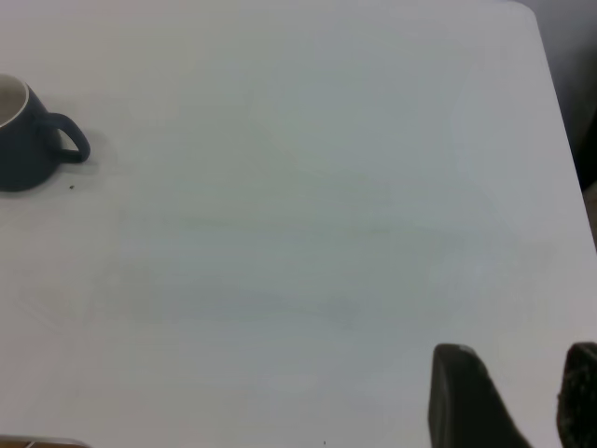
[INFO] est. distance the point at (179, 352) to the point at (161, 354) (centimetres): 1.5
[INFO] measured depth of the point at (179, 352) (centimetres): 48.3
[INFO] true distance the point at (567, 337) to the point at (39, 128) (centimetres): 50.9
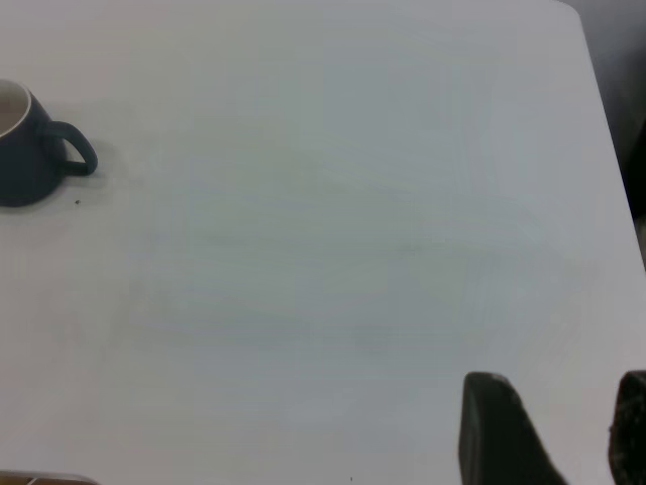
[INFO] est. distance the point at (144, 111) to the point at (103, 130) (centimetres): 4.6
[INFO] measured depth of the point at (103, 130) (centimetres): 62.2
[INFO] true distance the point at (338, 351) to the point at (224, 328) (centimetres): 9.6
